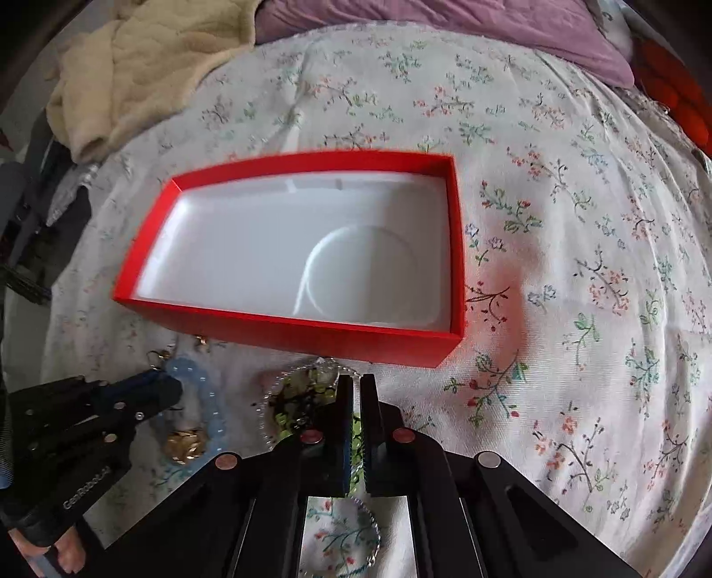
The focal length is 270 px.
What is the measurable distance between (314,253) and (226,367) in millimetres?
86

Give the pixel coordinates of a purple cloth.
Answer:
[445, 17]

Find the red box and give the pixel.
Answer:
(311,335)

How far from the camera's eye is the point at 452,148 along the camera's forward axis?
177 millimetres

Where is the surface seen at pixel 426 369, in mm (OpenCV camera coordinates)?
(35, 29, 134)

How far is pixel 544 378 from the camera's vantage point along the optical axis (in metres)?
0.115

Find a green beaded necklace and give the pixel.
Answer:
(298,395)

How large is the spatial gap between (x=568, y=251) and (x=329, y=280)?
0.510 ft

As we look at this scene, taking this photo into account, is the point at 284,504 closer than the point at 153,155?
Yes

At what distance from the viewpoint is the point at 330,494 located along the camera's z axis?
2.58 inches

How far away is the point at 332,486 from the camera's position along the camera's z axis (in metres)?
0.067

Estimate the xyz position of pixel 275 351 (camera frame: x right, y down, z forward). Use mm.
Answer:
(-46, 21, 147)

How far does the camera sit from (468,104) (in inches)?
7.52

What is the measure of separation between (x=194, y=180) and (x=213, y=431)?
6.23 inches

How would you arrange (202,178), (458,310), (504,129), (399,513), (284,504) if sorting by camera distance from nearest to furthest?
(284,504), (458,310), (399,513), (202,178), (504,129)

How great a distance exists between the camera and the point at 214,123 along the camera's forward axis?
246 millimetres

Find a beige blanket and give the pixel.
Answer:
[147,58]

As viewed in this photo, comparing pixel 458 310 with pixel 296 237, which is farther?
pixel 296 237

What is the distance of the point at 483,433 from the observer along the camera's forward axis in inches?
4.51

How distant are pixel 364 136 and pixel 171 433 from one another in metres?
0.263

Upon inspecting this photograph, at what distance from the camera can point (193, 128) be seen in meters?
0.251
